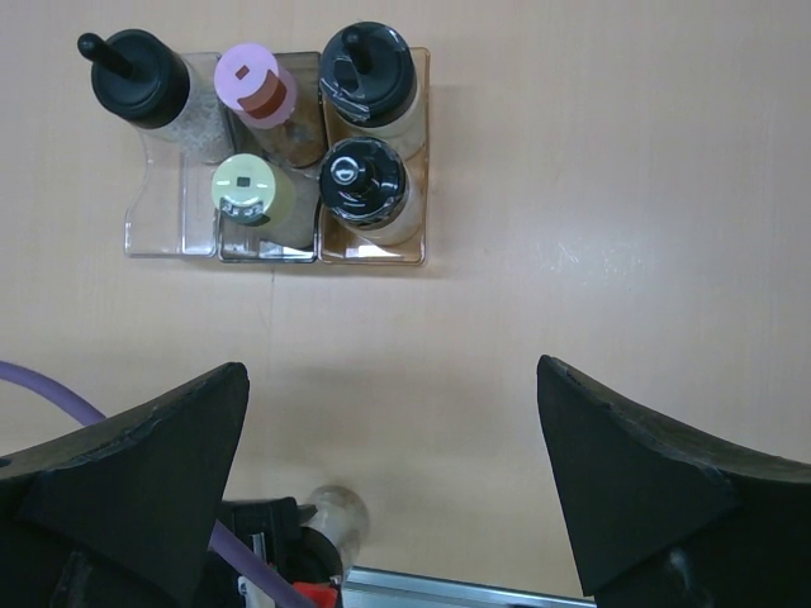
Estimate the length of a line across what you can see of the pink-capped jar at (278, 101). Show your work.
Physical size: about 4.6 cm
Edges: (247, 127), (298, 85)
Apparent size = sqrt((298 - 247)^2 + (127 - 85)^2) = 66 px
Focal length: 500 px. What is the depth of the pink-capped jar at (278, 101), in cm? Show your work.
Depth = focal length * physical size / apparent size = 500 * 4.6 / 66 = 34.8 cm
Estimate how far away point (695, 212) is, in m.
0.40
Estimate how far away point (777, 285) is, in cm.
38.9
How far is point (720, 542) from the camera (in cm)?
6.1
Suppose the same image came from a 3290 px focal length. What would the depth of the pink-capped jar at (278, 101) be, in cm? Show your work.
Depth = focal length * physical size / apparent size = 3290 * 4.6 / 66 = 229.3 cm
